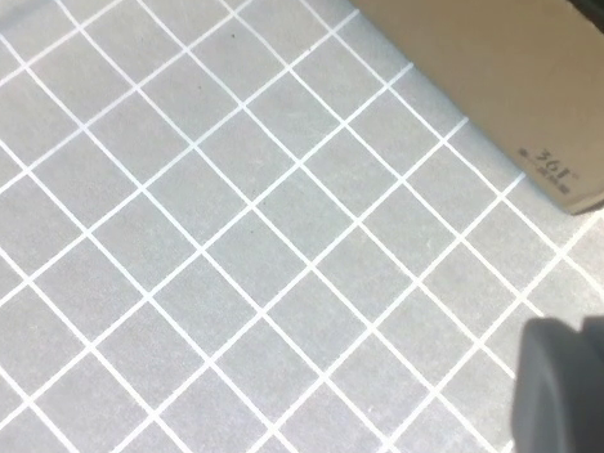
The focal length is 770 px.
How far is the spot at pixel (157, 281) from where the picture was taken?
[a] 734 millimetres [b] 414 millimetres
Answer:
[b]
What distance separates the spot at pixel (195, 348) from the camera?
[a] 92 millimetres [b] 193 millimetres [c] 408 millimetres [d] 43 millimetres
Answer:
[c]
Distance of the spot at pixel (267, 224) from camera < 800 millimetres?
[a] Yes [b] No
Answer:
[a]
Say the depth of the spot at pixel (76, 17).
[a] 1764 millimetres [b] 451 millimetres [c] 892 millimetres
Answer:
[b]
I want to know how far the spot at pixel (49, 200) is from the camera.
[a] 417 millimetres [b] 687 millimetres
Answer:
[a]
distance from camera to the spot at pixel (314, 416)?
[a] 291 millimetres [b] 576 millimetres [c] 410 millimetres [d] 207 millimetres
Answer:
[c]
